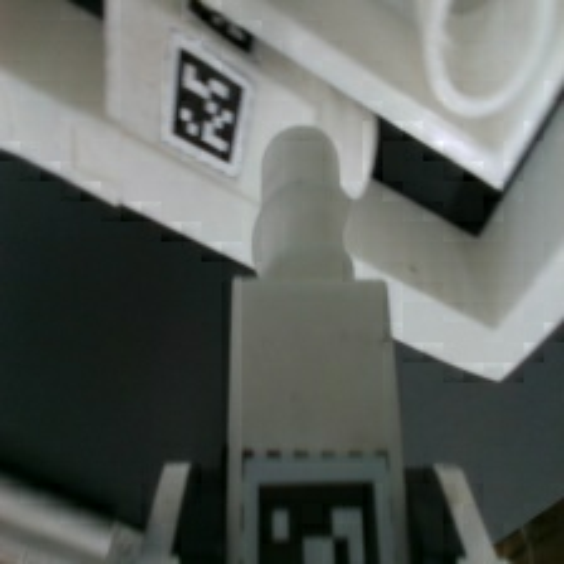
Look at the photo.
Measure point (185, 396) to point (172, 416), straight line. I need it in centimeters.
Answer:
2.1
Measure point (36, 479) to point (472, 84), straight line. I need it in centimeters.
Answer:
38.1
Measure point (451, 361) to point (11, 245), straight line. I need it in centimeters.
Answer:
22.0
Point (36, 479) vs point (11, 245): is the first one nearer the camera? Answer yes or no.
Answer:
No.
